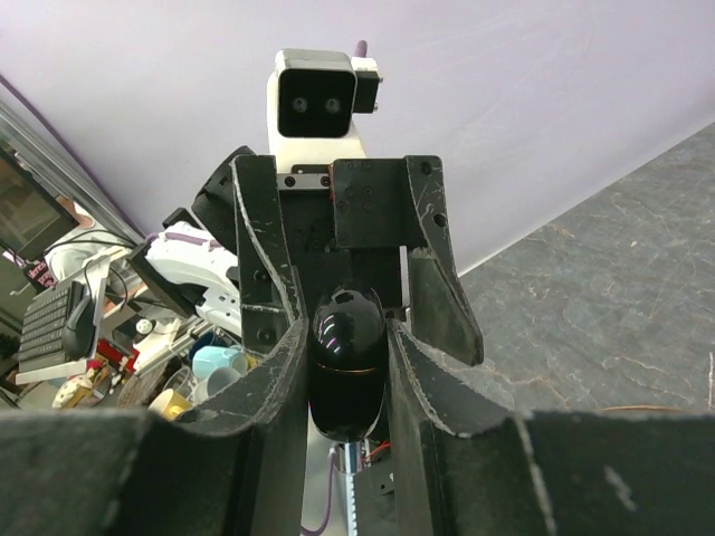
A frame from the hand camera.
Q: Which of point <173, 251> or point <430, 248> is the shorter distance from the camera?
A: point <430, 248>
Q: Tell me how far into the scene point <361, 477> sits, measured from the camera. [cm]
A: 59.6 centimetres
Q: Say the depth of point <600, 114>. [cm]
A: 73.4 centimetres
